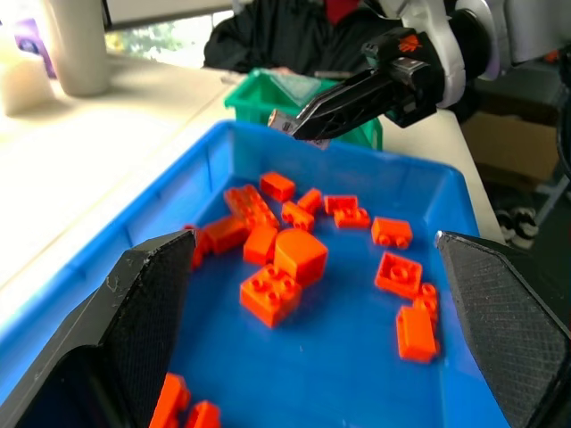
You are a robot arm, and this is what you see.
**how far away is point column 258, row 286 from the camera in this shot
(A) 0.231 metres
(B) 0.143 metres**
(A)

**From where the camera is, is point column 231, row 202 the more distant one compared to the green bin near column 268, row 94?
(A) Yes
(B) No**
(B)

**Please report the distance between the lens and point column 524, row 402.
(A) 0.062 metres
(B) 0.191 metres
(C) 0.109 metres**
(A)

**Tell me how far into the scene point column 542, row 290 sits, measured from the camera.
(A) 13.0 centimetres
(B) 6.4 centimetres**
(B)

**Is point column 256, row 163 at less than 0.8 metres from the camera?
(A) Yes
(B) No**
(A)

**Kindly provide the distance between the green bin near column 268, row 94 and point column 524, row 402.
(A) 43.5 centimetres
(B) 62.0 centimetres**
(A)

